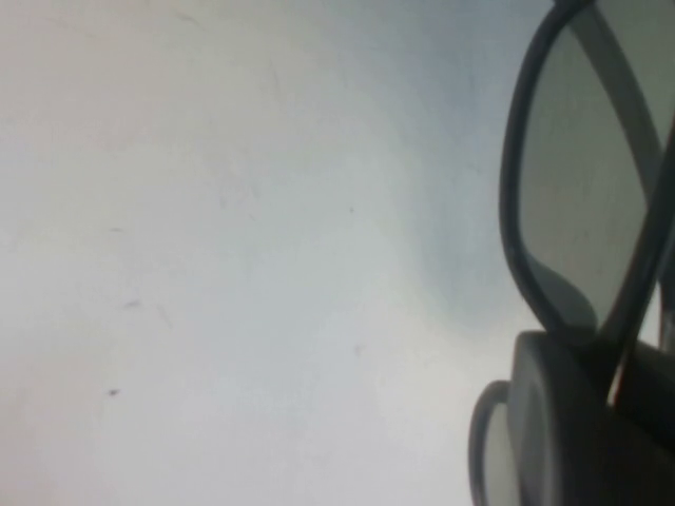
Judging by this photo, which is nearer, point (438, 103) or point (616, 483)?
point (616, 483)

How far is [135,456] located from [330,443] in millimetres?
74

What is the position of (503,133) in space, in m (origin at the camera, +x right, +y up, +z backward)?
(0.051, 0.040, -0.193)

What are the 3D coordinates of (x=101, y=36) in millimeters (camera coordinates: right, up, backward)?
(-68, 67, -187)

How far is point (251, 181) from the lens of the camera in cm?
20.1

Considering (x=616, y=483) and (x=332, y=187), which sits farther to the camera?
(x=332, y=187)

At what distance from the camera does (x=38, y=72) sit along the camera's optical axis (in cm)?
19.1

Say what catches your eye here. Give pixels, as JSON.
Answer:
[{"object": "lens", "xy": [590, 190]}]

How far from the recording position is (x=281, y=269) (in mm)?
213

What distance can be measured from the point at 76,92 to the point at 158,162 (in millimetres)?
31

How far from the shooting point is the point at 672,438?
0.092 m

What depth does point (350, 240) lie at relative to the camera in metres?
0.208

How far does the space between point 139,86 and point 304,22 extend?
53 millimetres

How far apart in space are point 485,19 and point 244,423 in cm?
15.8

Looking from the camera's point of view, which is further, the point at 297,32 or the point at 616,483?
the point at 297,32

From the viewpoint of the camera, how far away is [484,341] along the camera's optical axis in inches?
8.66

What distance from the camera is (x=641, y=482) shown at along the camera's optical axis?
0.068m

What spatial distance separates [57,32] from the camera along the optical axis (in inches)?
7.36
